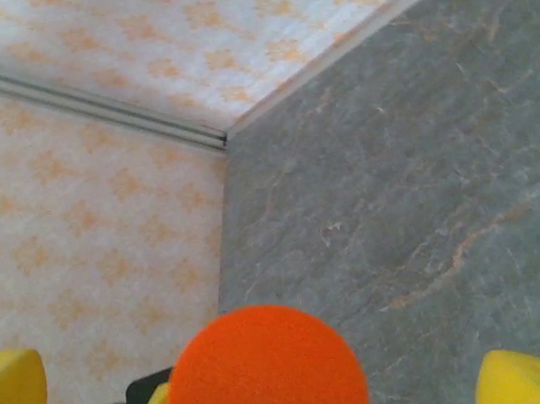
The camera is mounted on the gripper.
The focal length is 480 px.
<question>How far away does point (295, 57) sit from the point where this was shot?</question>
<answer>67.2 centimetres or so.</answer>
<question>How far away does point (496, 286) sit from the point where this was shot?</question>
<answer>Roughly 37.1 centimetres from the viewpoint.</answer>
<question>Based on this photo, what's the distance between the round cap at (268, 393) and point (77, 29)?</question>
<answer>Approximately 63.9 centimetres.</answer>
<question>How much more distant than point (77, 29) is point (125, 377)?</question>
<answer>By about 10.3 centimetres.</answer>
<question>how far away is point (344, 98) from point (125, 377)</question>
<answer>The distance is about 53.1 centimetres.</answer>
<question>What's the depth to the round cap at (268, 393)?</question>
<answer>I'd say 12.0 centimetres.</answer>
